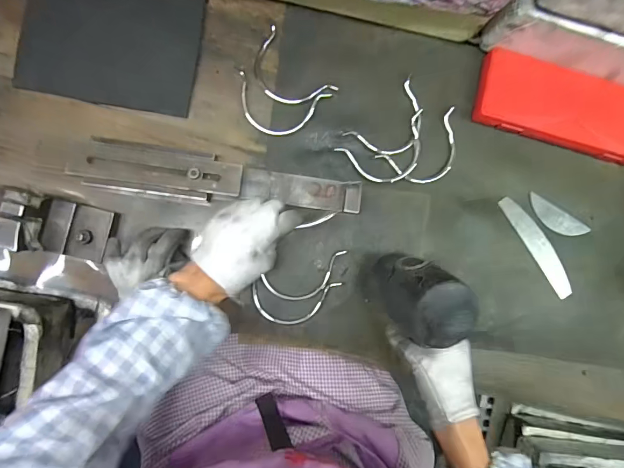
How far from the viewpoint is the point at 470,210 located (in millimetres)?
496

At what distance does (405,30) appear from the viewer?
49.7 cm

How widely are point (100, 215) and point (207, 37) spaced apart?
263mm

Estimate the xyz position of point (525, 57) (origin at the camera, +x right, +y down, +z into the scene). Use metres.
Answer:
(0.287, -0.237, 0.497)

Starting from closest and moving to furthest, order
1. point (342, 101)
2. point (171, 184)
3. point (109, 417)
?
1. point (109, 417)
2. point (171, 184)
3. point (342, 101)

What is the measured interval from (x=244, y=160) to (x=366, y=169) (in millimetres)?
159

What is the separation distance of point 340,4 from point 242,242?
348 mm

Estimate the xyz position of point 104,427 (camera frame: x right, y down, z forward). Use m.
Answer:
(-0.179, 0.167, 0.319)

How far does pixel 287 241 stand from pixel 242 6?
0.318m

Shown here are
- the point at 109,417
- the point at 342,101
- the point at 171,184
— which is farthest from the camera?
the point at 342,101

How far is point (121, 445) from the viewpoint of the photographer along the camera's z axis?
14.23 inches

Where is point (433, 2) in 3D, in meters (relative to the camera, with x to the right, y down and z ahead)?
(0.134, -0.255, 0.407)

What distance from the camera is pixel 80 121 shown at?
17.93 inches

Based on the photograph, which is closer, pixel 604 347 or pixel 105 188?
pixel 105 188

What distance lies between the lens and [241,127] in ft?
1.574

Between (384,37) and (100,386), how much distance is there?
0.512 meters

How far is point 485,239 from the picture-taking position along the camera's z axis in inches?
19.49

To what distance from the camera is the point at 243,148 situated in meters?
0.478

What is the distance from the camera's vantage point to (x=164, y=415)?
514 millimetres

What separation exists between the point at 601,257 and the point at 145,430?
0.686 meters

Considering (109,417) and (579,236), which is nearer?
(109,417)

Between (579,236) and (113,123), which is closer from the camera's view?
(113,123)

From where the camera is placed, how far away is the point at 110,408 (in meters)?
0.324
